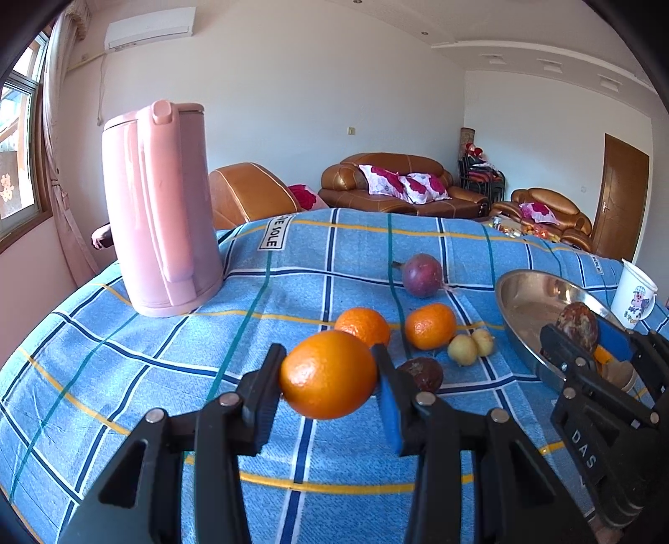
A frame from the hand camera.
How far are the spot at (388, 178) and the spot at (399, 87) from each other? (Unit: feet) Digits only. 5.2
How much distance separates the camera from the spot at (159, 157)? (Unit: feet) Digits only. 0.5
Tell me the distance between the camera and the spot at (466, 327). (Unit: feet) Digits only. 0.8
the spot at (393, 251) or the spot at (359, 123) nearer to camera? spot at (393, 251)
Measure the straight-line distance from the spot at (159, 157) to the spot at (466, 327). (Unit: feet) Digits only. 1.1
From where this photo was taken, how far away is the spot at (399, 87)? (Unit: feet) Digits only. 8.1
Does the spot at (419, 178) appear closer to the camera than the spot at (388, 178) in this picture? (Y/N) N
